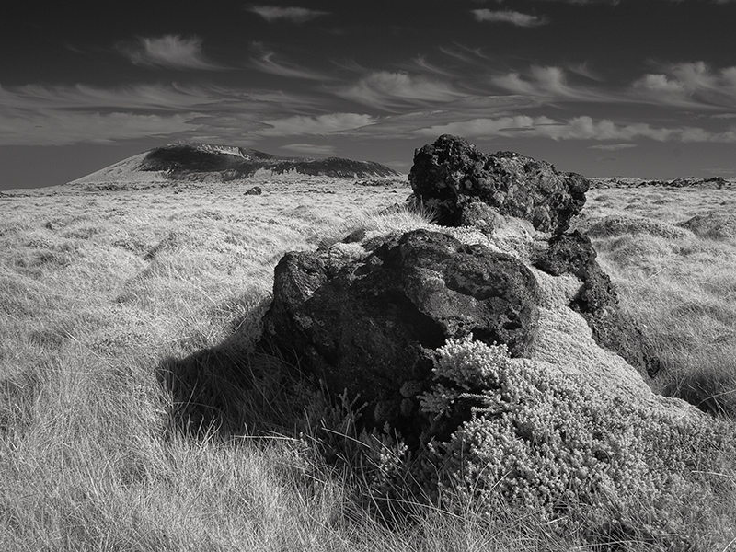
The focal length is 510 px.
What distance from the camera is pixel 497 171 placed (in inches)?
384

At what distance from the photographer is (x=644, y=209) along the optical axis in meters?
25.9

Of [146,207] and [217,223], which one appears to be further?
[146,207]

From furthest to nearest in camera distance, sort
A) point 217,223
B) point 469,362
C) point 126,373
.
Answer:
point 217,223 → point 126,373 → point 469,362

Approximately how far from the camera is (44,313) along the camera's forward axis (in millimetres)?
6672

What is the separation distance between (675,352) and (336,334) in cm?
354

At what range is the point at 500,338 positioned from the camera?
3482 mm

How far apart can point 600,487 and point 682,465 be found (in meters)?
0.57

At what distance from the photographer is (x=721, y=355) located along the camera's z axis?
4680 mm

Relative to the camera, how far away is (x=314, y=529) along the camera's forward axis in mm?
2762

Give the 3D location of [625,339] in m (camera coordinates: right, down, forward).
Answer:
(2.29, 0.56, 4.52)

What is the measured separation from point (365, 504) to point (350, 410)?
26.6 inches

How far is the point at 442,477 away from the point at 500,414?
1.69 feet

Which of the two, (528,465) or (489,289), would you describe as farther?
(489,289)

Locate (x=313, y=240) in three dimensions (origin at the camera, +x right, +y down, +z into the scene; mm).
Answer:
(-1403, -909, 13008)

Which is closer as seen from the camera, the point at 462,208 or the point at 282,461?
the point at 282,461

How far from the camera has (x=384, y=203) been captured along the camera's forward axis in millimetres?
30828

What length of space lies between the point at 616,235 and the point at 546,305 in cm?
1216

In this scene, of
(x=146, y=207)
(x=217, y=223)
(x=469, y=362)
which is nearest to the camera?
(x=469, y=362)

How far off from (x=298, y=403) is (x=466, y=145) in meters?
7.62

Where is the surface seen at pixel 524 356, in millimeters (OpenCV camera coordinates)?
(1089, 558, 3524)

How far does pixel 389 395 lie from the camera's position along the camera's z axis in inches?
140

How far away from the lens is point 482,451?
2.75 meters
